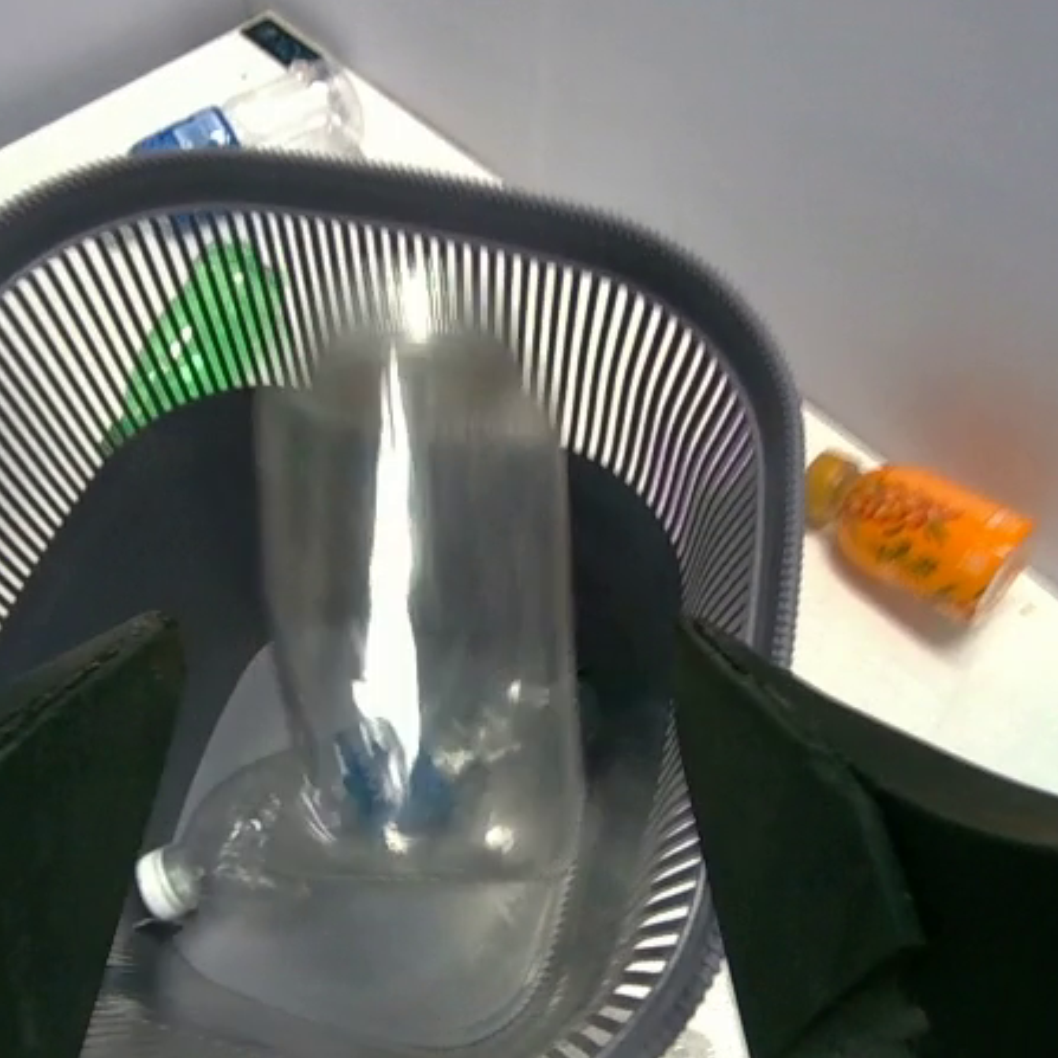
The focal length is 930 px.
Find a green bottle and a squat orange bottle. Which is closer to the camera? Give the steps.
Green bottle: at (209, 342), depth ≈ 33.4 cm
Squat orange bottle: at (919, 531), depth ≈ 48.0 cm
Comparison: 33.4 < 48.0
Closer: green bottle
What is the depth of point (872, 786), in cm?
8.1
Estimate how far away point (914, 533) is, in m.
0.48
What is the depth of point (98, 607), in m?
0.35
